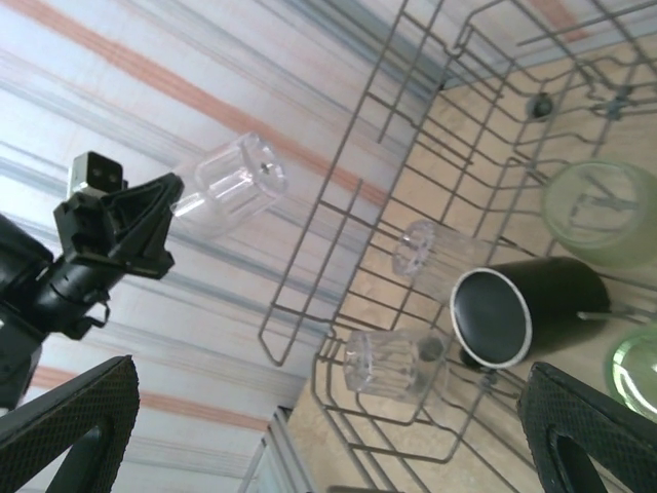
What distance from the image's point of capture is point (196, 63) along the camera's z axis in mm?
662

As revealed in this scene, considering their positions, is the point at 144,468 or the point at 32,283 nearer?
the point at 32,283

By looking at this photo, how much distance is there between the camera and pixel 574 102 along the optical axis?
0.487m

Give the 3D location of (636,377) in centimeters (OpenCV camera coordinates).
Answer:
(17.5, 7.5, 22.6)

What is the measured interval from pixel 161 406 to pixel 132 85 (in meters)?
0.564

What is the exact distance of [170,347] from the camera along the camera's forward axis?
0.734 meters

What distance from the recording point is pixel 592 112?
17.88 inches

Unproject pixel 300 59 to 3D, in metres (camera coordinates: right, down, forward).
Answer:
(-0.046, -0.331, 0.720)

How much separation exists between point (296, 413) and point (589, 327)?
57.3cm

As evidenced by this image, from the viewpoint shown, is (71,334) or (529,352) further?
(71,334)

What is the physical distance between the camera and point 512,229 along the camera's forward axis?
492 mm

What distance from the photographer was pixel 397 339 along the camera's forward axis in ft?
1.389

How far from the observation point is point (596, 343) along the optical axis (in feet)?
1.180

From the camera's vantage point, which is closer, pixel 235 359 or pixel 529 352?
pixel 529 352

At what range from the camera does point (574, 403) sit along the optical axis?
77 millimetres

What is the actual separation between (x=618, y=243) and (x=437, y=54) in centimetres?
60.5

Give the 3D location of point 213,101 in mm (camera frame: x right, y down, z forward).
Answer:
(-191, -242, 682)

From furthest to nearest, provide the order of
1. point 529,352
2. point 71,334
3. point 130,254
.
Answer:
1. point 71,334
2. point 130,254
3. point 529,352

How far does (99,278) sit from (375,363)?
0.278 metres

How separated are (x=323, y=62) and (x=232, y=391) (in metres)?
0.652

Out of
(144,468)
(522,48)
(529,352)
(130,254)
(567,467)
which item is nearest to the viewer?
(567,467)

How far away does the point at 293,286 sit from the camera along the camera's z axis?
0.799 m

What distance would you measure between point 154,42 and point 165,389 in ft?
1.967
